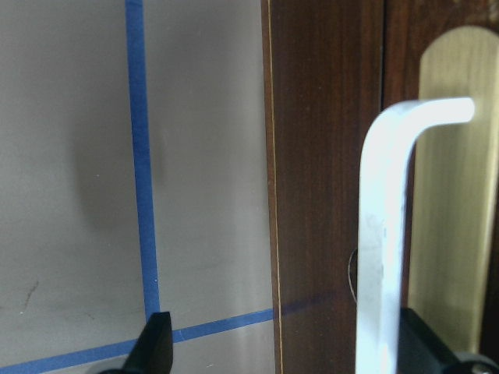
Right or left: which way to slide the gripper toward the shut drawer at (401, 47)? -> Right
